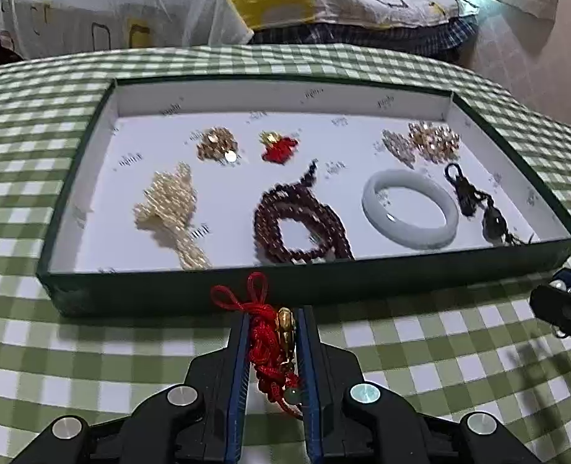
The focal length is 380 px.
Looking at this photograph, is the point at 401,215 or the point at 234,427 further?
the point at 401,215

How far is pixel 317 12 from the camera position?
661 mm

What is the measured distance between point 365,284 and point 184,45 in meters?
0.57

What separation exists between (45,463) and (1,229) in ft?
0.69

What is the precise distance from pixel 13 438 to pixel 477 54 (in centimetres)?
196.7

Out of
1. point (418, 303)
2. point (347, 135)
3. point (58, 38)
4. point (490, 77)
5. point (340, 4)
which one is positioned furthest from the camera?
point (490, 77)

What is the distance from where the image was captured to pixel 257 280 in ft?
0.49

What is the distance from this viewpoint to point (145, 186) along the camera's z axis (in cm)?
23.9

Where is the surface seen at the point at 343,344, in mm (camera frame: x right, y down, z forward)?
(28, 54, 178)

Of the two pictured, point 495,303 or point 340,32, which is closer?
point 495,303

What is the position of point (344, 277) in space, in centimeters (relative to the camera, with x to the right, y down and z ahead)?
(2.7, 2.1, 17.5)

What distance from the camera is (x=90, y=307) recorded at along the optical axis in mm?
160

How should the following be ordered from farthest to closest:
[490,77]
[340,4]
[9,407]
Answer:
1. [490,77]
2. [340,4]
3. [9,407]

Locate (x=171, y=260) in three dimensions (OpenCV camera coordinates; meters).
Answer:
(-0.061, 0.015, 0.199)

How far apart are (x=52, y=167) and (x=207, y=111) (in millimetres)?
142

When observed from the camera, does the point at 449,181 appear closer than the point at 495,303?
No

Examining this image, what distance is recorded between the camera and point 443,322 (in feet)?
0.63

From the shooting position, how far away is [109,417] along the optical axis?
13.5 cm

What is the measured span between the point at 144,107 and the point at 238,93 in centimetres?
8.3

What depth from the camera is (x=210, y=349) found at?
16.7 cm

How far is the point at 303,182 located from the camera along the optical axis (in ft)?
0.83

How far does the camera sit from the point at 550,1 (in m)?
1.11

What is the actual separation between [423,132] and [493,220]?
114 millimetres
